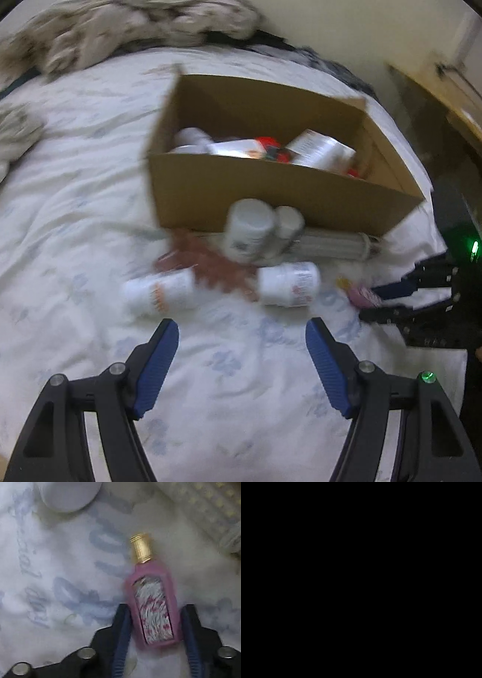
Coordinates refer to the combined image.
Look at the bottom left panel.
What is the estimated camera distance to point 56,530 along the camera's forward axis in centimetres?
13.7

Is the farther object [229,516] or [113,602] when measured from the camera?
[113,602]

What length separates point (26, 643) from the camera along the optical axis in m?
0.137

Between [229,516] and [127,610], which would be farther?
[127,610]

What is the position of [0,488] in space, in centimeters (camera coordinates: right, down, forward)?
(-10.3, -7.1, 15.4)

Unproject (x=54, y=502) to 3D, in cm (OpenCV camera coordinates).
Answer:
(-3.9, -4.3, 11.7)

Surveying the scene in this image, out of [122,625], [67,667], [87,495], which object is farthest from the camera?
[87,495]

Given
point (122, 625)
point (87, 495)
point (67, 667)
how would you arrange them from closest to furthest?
1. point (67, 667)
2. point (122, 625)
3. point (87, 495)

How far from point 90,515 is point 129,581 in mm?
50

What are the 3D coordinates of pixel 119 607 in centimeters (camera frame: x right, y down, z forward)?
(-0.1, 1.4, 11.8)

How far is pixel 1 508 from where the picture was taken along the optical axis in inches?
5.93

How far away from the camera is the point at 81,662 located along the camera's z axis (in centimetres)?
7.7

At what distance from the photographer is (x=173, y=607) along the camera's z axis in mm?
109

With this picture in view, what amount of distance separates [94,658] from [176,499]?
0.282 feet

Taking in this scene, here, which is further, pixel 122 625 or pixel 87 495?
pixel 87 495

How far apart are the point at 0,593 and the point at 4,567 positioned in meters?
0.019

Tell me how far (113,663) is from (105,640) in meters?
0.014

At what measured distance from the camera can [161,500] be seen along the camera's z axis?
12.2 cm

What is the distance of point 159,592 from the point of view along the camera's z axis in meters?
0.109

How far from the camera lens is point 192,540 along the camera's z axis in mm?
116

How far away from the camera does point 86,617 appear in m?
0.129

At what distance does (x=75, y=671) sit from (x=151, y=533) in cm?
8.4

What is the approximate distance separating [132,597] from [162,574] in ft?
0.063
